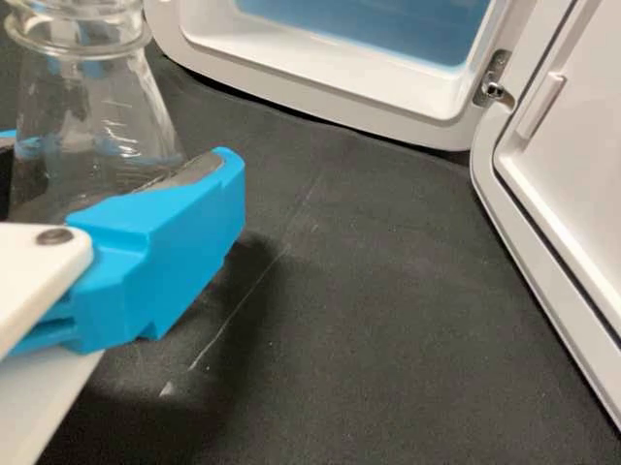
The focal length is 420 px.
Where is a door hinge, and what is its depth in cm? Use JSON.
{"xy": [490, 91], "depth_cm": 25.2}
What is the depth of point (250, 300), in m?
0.194
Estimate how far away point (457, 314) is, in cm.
20.6
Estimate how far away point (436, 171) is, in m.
0.290
